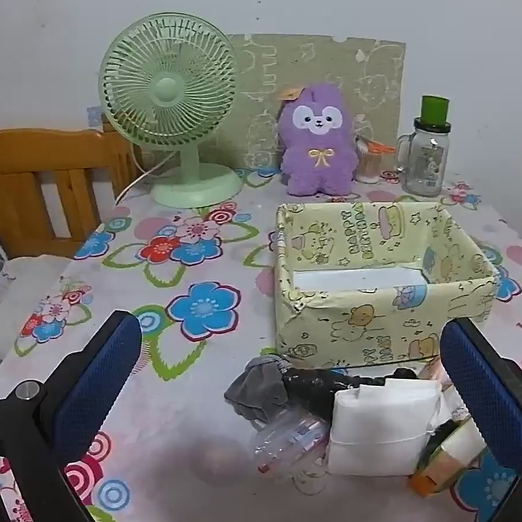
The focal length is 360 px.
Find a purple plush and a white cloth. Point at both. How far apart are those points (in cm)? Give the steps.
Purple plush: at (319, 159), depth ≈ 62.3 cm
White cloth: at (26, 278), depth ≈ 52.4 cm
Offset across the image ≈ 57.4 cm
Depth offset = 62.3 − 52.4 = 9.9 cm
Total distance = √(offset across the image² + depth offset²) = √(57.4² + 9.9²) = 58.2 cm
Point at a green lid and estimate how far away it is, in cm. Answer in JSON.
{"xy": [433, 107], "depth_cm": 58.8}
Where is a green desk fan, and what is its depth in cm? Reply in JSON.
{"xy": [169, 70], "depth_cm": 46.0}
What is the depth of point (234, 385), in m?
0.269
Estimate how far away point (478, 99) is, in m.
0.708
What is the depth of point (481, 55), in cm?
66.2
